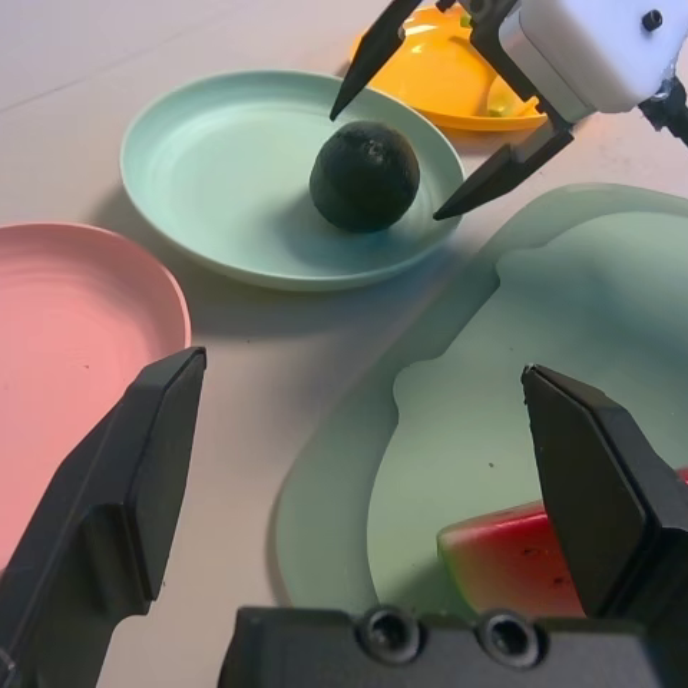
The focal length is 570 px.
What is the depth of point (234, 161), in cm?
36.7
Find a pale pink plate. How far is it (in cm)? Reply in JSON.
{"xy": [5, 336], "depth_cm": 27.8}
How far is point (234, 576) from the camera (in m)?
0.204
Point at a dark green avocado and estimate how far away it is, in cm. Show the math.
Position in the image: (364, 182)
Edge pixels: (341, 226), (390, 128)
Size in pixels = √((390 - 341)² + (226 - 128)²) = 110 px
Real size ≈ 5.7 cm
Depth = focal length × real size / size in pixels = 570 × 5.7 / 110 = 29.5 cm
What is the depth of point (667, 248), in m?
0.300
